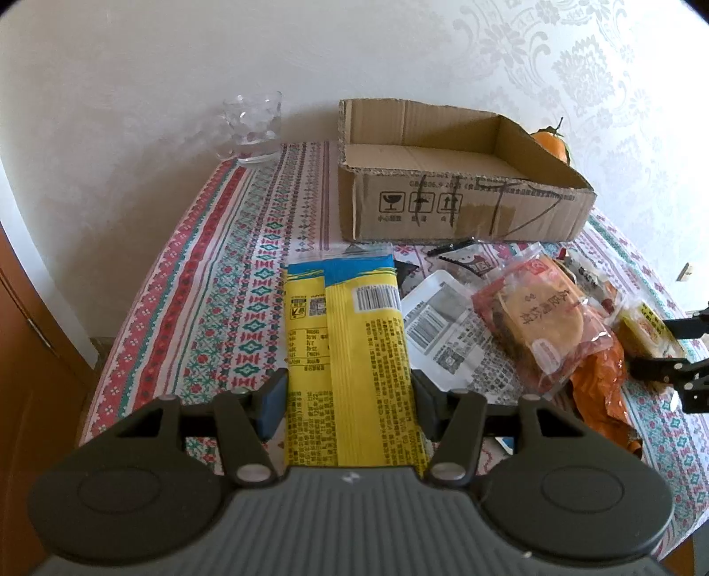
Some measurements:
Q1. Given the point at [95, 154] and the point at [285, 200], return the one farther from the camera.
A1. The point at [95, 154] sits farther back.

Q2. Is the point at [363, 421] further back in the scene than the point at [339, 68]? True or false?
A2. False

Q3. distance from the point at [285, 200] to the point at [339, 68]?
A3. Straight line: 23.1 centimetres.

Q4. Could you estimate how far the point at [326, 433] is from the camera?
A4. It's about 12.9 centimetres away.

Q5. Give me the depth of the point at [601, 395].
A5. The point at [601, 395] sits about 15.2 centimetres away.

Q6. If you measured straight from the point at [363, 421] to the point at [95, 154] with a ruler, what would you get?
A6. Close to 62.4 centimetres.

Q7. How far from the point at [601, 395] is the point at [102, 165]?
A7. Roughly 72.7 centimetres.

